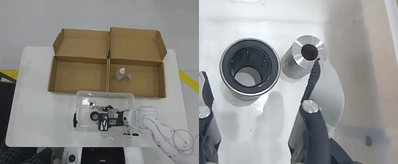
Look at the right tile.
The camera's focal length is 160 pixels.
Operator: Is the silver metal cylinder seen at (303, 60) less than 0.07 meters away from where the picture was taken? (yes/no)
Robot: no
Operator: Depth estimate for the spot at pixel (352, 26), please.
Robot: 0.19 meters
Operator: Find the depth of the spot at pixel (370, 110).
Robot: 0.16 meters
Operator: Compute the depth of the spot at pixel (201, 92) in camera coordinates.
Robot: 0.09 meters
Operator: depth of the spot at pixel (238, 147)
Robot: 0.18 meters
